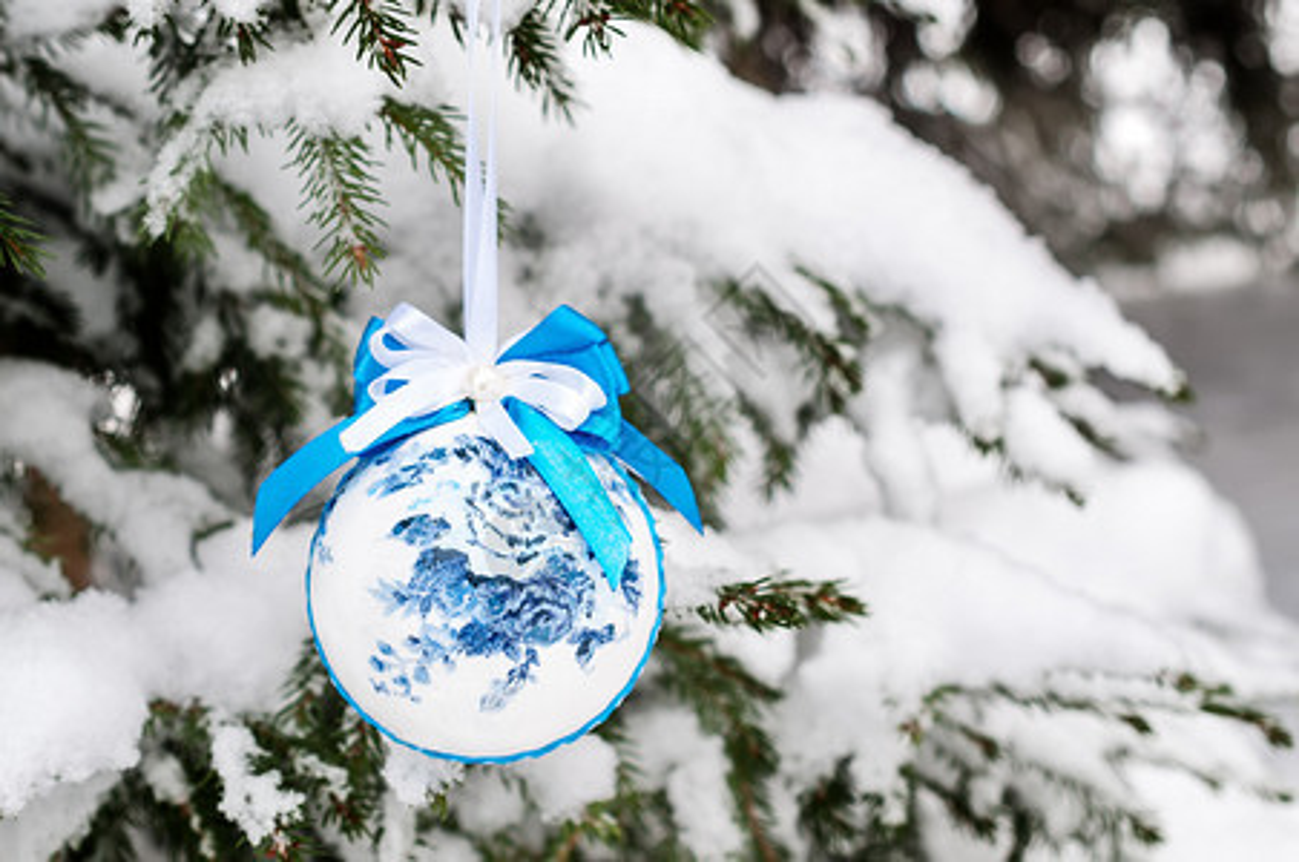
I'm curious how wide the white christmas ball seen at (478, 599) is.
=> 79 millimetres
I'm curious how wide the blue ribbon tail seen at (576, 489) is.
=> 10 millimetres
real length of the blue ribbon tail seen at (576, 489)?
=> 45 millimetres
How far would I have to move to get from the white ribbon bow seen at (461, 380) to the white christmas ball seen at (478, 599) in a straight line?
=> 51 millimetres
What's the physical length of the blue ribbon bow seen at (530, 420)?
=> 97 millimetres
